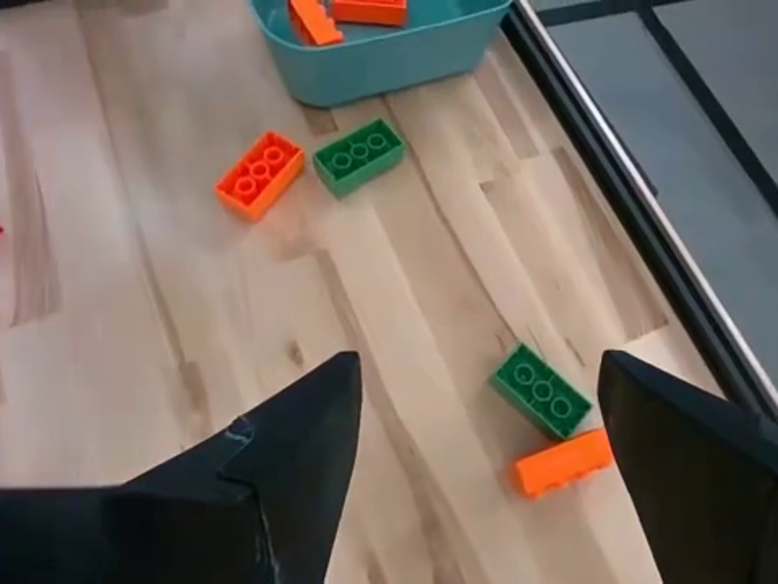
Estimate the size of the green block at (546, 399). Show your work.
True size ≈ 6.4 cm
Edges: (503, 360), (577, 426)
Size in the image = √((577 - 503)² + (426 - 360)²) = 99 px
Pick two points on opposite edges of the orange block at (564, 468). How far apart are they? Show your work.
True size ≈ 2.4 cm
Edges: (555, 445), (570, 483)
Size in the image = √((570 - 555)² + (483 - 445)²) = 41 px
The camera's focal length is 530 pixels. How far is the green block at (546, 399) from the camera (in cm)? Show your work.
Depth = focal length · true size / size in the image = 530 · 6.4 / 99 = 34.3 cm
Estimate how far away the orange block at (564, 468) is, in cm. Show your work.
Depth = focal length · true size / size in the image = 530 · 2.4 / 41 = 31.0 cm
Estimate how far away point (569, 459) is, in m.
0.33
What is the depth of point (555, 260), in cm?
41.3
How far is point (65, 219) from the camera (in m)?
0.37
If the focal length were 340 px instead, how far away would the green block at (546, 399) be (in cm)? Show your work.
Depth = focal length · true size / size in the image = 340 · 6.4 / 99 = 22.0 cm
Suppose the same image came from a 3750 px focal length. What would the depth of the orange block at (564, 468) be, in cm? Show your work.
Depth = focal length · true size / size in the image = 3750 · 2.4 / 41 = 219.5 cm
